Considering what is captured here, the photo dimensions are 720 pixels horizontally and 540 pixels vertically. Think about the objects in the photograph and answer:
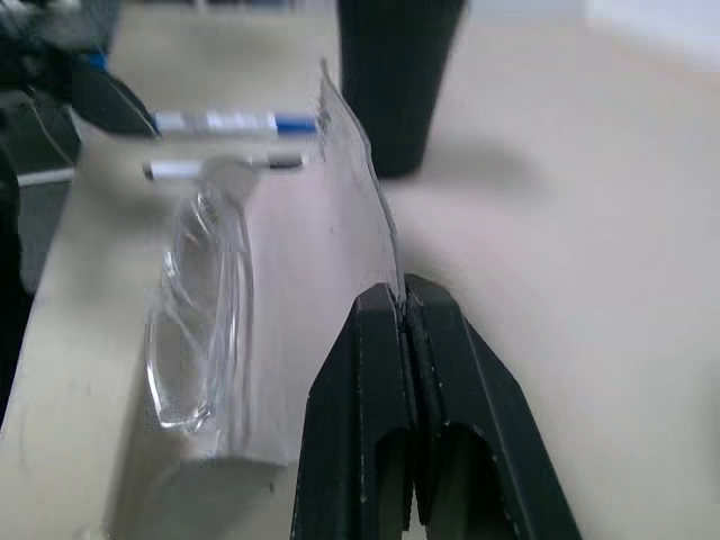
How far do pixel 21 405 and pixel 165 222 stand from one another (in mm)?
122

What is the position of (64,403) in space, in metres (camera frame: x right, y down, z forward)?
(-0.115, 0.053, 0.173)

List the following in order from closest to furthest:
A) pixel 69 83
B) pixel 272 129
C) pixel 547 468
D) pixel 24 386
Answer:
pixel 547 468 < pixel 24 386 < pixel 69 83 < pixel 272 129

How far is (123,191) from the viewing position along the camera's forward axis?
281 millimetres

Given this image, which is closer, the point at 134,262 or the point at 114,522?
the point at 114,522

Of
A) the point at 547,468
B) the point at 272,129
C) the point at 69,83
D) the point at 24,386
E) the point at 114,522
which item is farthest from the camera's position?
the point at 272,129

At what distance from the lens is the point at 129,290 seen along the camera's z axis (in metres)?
0.220

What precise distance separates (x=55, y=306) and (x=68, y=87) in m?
0.109

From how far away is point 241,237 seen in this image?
0.236 meters

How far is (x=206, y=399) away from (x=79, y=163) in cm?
22.2

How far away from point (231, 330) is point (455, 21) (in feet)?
0.713

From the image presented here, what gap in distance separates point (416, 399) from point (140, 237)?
229 millimetres

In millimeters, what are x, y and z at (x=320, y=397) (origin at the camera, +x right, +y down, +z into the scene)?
(-5, 19, 64)

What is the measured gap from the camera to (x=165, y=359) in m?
0.188

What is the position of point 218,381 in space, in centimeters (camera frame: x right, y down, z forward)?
(-5.4, 4.5, 17.5)

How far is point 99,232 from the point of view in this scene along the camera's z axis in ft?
0.822

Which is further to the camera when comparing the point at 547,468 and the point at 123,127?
the point at 123,127

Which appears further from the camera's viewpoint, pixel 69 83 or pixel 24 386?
pixel 69 83

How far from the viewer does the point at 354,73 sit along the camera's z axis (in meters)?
0.268

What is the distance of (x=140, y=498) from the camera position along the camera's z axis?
14.9cm

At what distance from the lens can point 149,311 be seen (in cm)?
21.0

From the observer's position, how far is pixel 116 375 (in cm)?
18.4

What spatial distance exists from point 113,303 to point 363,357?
7.41 inches
